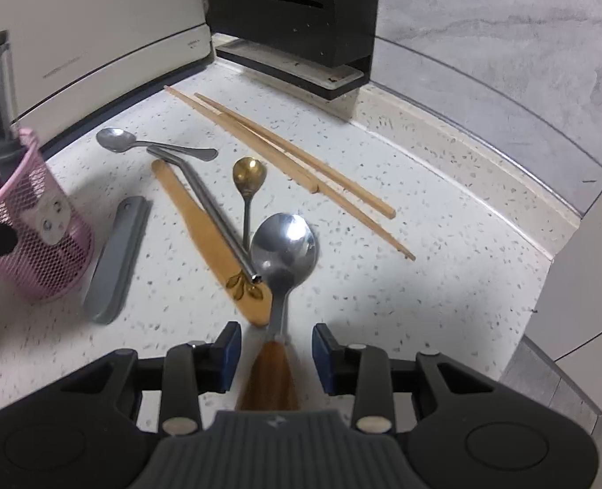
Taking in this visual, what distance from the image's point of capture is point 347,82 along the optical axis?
0.248 m

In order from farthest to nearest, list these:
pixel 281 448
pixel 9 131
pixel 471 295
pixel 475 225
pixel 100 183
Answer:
pixel 100 183 > pixel 475 225 > pixel 471 295 > pixel 9 131 > pixel 281 448

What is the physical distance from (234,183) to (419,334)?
17.3 centimetres

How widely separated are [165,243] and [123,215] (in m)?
0.042

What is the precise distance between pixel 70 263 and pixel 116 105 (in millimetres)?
232

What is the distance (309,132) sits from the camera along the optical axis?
292 mm

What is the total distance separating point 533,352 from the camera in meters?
0.884

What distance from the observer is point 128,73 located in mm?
307

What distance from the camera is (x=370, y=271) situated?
0.688 ft

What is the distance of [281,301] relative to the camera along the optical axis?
193 mm

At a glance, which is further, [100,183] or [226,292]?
[100,183]

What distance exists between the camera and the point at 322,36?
0.686 feet

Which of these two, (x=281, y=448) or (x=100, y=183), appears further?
(x=100, y=183)

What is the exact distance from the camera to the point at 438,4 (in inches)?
6.91

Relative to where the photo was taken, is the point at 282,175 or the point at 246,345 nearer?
the point at 246,345

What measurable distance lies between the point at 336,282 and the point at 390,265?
0.127 ft

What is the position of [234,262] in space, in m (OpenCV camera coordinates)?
(-0.043, 0.012, 0.210)

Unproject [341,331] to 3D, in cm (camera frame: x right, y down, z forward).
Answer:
(2.4, 5.0, 18.7)

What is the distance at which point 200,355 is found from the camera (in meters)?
0.095

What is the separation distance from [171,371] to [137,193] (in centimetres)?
21.4

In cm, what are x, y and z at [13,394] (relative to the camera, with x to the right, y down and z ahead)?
(-19.8, 10.4, 14.6)

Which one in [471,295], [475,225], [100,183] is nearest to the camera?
[471,295]

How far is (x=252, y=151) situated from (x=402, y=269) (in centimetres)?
16.0
